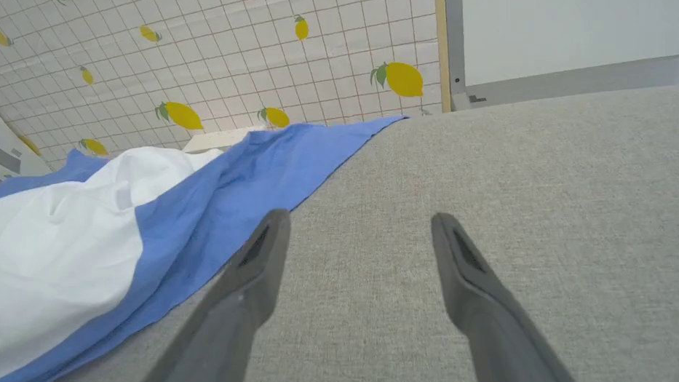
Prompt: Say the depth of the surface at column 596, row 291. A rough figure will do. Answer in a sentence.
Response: Along the camera's viewing axis, the surface at column 596, row 291 is 172 mm out.

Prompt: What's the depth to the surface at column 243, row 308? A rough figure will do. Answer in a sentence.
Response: The photo places the surface at column 243, row 308 at a depth of 73 mm.

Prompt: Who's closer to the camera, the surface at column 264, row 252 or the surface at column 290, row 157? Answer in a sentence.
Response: Out of the surface at column 264, row 252 and the surface at column 290, row 157, closest to the camera is the surface at column 264, row 252.

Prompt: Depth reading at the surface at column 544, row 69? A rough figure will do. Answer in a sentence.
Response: The distance from the camera to the surface at column 544, row 69 is 939 mm.

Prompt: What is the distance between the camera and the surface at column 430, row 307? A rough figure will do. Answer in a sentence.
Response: The surface at column 430, row 307 has a depth from the camera of 176 mm.

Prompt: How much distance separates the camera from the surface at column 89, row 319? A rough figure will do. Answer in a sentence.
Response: The surface at column 89, row 319 has a depth from the camera of 188 mm.

